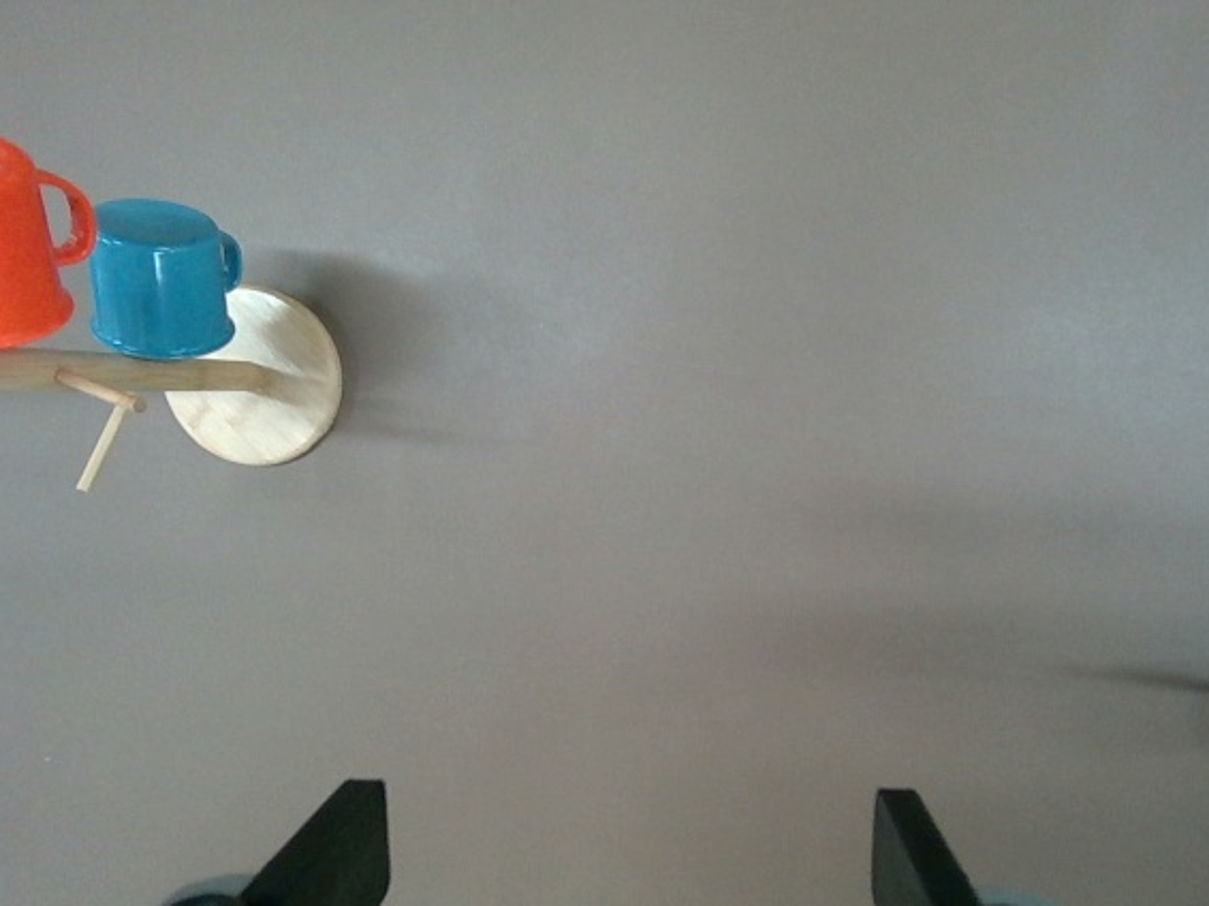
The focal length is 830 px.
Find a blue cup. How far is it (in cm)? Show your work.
Location: (161, 266)
Endpoints: (165, 201), (165, 357)
Size in pixels = 357 - 201 = 156 px
True size ≈ 8.9 cm
Distance from the camera = focal length × true size / size in pixels = 830 × 8.9 / 156 = 47.4 cm
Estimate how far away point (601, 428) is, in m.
0.619
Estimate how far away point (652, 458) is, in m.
0.622
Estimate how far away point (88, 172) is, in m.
0.595
